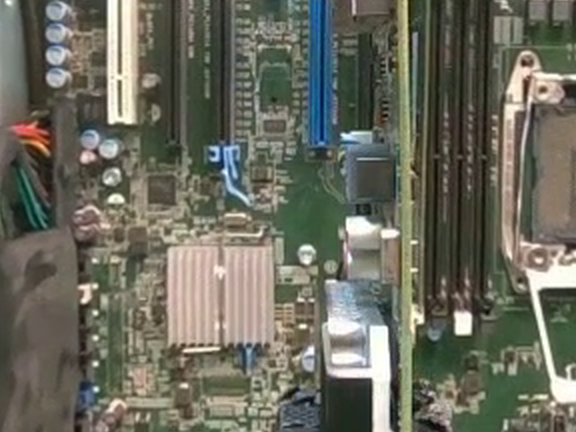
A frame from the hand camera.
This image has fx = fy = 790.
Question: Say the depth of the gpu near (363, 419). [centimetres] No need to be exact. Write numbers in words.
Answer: Twelve centimetres

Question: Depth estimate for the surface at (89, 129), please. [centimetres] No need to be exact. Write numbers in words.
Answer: Thirty-three centimetres

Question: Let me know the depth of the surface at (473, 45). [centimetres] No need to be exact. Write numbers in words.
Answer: Thirty-three centimetres

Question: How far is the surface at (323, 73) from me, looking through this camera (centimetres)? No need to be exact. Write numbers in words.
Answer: Thirty-three centimetres

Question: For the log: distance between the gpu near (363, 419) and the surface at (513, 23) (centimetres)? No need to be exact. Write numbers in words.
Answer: Twenty-five centimetres

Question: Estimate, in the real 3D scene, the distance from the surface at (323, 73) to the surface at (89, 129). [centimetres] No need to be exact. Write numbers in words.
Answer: Ten centimetres

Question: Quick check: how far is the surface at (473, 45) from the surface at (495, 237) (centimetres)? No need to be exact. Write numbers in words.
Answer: Eight centimetres

